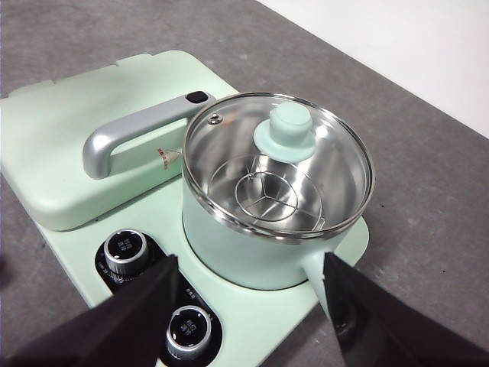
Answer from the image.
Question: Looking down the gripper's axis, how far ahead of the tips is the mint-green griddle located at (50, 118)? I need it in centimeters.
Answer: roughly 23.4 cm

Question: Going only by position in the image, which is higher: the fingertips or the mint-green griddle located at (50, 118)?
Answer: the mint-green griddle located at (50, 118)

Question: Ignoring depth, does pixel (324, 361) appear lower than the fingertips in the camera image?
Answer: yes

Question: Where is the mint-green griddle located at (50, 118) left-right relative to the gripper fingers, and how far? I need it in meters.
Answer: 0.196 m to the left

